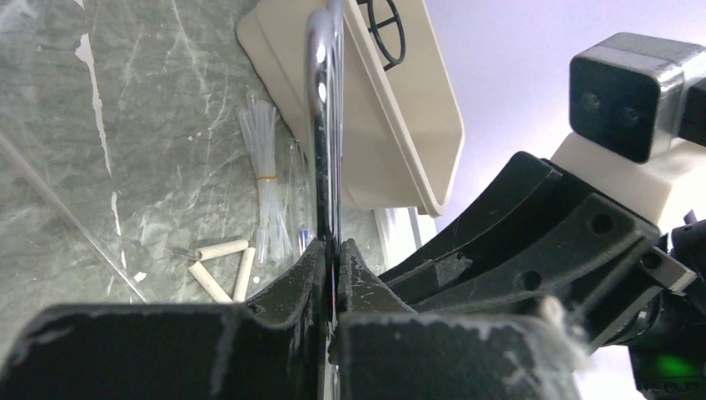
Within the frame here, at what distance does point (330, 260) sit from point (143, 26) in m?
0.284

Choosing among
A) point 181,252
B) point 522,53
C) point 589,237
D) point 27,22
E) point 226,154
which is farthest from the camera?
point 522,53

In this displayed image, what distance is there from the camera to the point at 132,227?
26.1 cm

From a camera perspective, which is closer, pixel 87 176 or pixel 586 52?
pixel 586 52

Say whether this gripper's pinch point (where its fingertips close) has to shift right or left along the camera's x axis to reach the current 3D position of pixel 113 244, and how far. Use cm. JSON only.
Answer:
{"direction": "left", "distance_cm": 16.1}

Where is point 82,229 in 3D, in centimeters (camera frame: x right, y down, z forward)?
(-17.8, 1.8, 23.4)

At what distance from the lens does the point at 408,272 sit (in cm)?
15.4

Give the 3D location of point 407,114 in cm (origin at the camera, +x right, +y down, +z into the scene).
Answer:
(8.4, -13.2, 54.2)

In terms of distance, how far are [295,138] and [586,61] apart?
0.316 m

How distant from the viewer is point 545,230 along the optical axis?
0.160 metres

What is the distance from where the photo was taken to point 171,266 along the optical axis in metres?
0.282

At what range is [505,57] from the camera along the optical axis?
0.707 meters

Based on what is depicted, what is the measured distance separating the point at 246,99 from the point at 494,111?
1.776ft

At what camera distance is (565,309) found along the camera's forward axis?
137 millimetres

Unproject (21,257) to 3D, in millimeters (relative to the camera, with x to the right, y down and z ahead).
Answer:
(-193, 32, 207)

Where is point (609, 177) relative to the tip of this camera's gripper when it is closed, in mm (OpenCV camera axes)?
(119, -28, 7)

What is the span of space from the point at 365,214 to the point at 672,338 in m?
0.385

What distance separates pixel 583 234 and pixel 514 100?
2.150 feet

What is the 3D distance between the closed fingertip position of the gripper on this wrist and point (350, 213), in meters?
0.360

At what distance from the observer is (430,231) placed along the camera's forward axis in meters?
0.718

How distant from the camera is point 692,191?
140 millimetres

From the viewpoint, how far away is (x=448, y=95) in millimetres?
504

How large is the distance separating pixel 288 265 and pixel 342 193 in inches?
4.22

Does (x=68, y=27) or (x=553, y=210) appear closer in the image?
(x=553, y=210)

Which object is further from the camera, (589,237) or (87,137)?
(87,137)

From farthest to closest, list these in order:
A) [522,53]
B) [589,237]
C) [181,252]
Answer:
[522,53], [181,252], [589,237]

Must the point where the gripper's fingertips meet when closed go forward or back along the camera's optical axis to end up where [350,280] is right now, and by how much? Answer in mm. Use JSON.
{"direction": "back", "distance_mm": 53}
